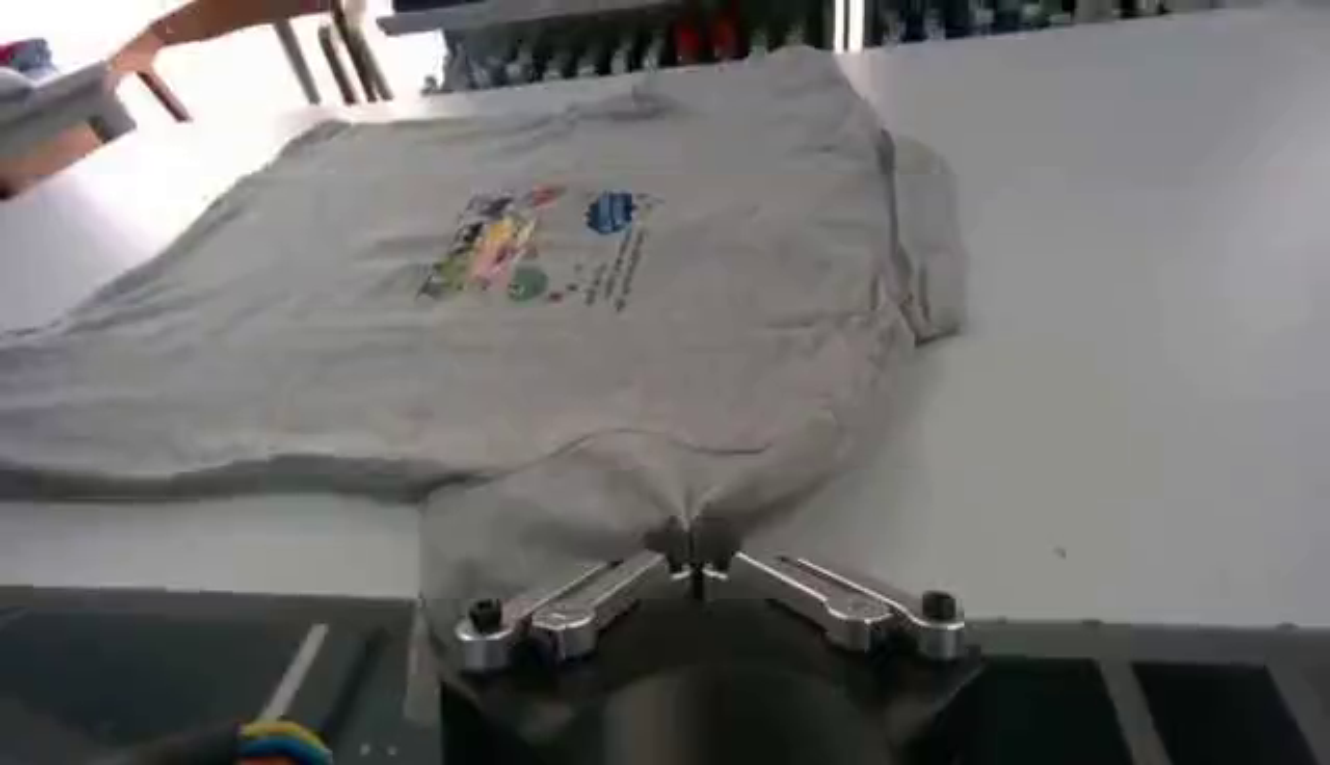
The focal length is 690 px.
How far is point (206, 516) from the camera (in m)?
0.322
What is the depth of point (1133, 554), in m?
0.242
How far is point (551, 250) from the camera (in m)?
0.451
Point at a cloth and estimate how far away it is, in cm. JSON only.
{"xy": [562, 323], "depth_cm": 39.1}
